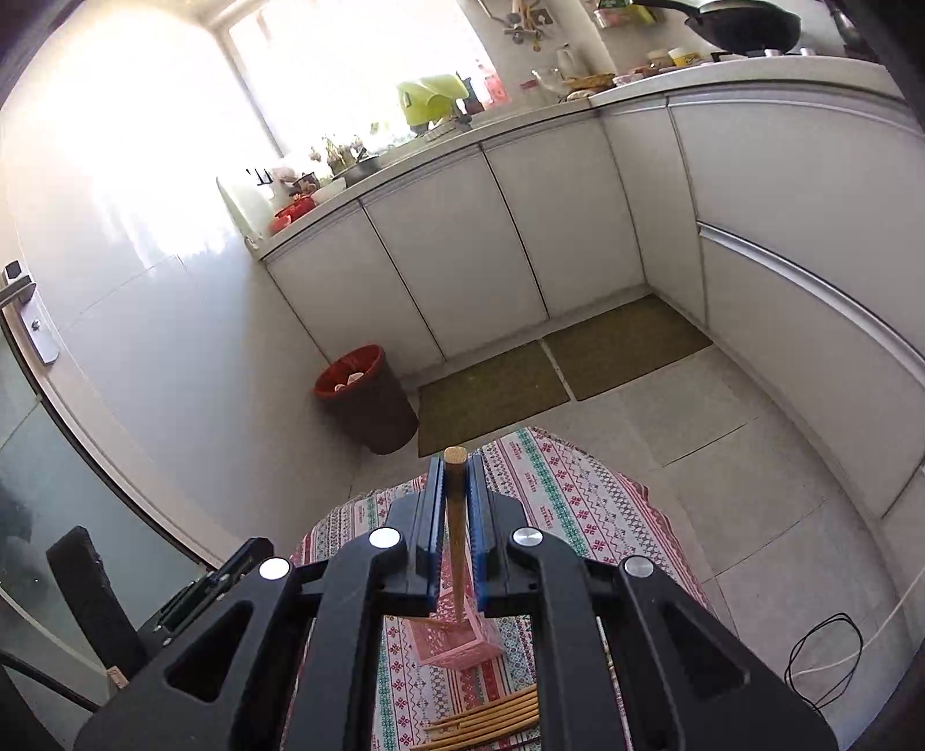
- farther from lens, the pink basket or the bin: The bin.
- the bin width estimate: 0.232 meters.
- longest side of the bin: 0.365 meters.
